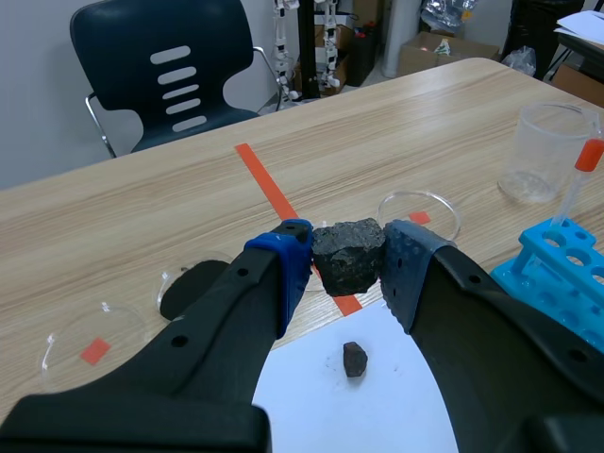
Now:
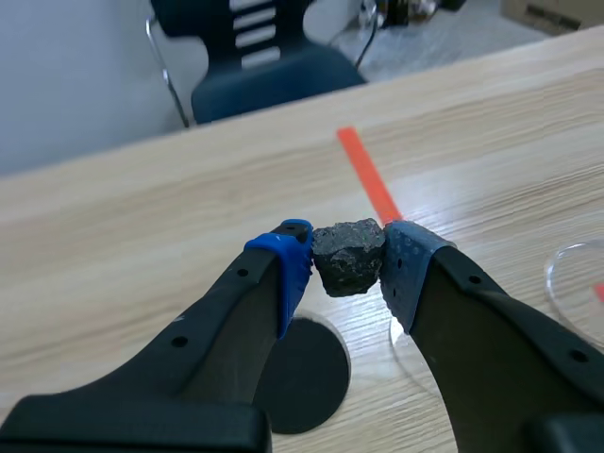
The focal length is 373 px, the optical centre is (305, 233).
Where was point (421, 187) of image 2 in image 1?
[295, 173]
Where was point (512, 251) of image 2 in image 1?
[357, 203]
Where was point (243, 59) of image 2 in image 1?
[174, 126]
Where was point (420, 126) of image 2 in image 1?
[296, 138]
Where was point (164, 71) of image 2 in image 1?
[103, 136]
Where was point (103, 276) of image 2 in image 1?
[51, 255]
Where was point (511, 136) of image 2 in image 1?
[359, 138]
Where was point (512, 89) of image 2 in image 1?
[361, 111]
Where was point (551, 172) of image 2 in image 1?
[385, 156]
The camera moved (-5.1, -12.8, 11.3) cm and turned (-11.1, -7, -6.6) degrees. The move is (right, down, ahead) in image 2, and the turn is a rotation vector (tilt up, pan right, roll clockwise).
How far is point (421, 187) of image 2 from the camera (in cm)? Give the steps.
Match in image 1: (295, 173)
Lens distortion: small
With the camera's turn undone = (295, 173) rotated by (11.1, 7, 6.6) degrees = (353, 97)
Parallax in y = 97 - 187 = -90 px
Pixels from centre = 97 - 233 = -136 px
Depth = (focal length × move down - pixels from centre × move ahead) / parallax = (373 × (-12.8) - (-136) × 11.3) / (-90) = (-4774.4 - (-1536.8)) / (-90) = -3237.6 / (-90) = 36.0 cm
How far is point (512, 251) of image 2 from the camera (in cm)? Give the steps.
Match in image 1: (357, 203)
Lens distortion: small
With the camera's turn undone = (357, 203) rotated by (11.1, 7, 6.6) degrees = (415, 136)
Parallax in y = 136 - 251 = -115 px
Pixels from centre = 136 - 233 = -97 px
Depth = (focal length × move down - pixels from centre × move ahead) / parallax = (373 × (-12.8) - (-97) × 11.3) / (-115) = (-4774.4 - (-1096.1)) / (-115) = -3678.3 / (-115) = 32.0 cm
